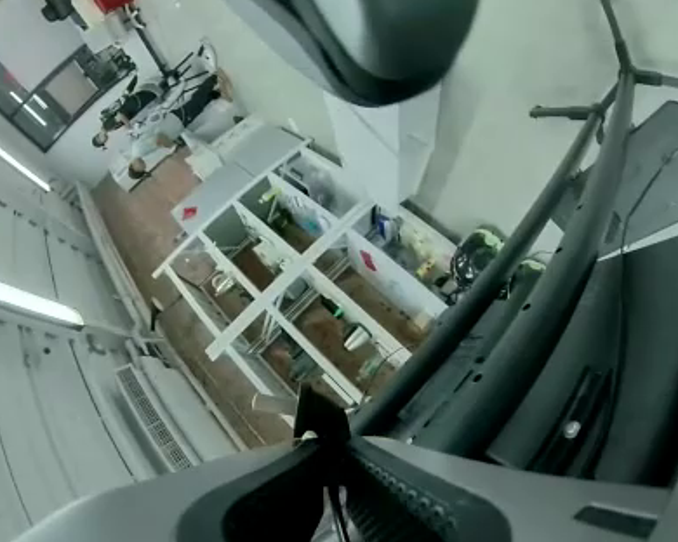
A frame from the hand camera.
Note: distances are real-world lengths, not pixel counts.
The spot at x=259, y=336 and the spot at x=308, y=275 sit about 0.81 m from each other.
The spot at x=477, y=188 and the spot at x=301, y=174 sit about 1.47 m from each other.
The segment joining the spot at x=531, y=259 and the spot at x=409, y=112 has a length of 1.15 m.
